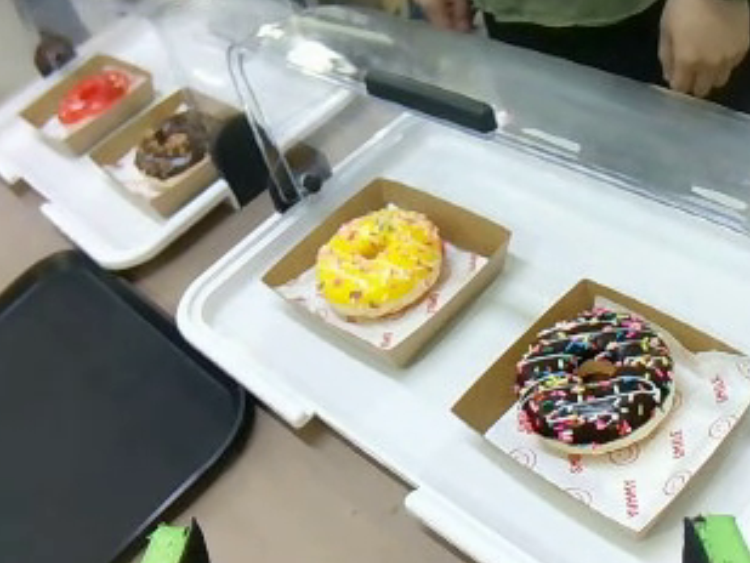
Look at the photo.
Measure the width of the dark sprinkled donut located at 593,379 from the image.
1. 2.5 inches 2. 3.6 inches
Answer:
2. 3.6 inches
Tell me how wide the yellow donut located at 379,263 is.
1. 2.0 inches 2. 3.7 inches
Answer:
2. 3.7 inches
